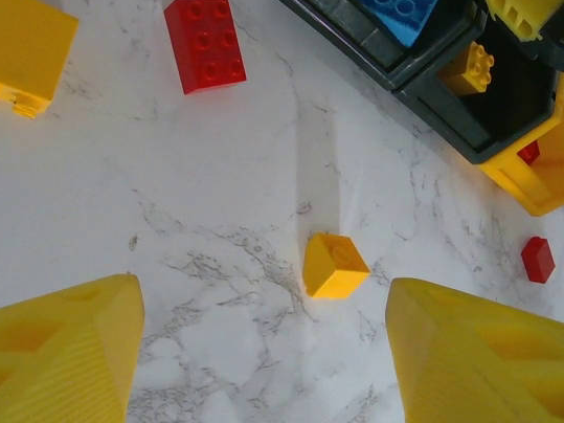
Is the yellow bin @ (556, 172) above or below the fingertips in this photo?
Above.
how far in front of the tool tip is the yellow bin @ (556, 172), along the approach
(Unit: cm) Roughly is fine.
28 cm.
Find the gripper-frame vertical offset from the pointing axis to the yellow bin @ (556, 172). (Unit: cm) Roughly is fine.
13 cm down.
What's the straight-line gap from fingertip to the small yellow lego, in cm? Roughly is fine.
17 cm.
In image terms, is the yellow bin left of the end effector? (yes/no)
No.
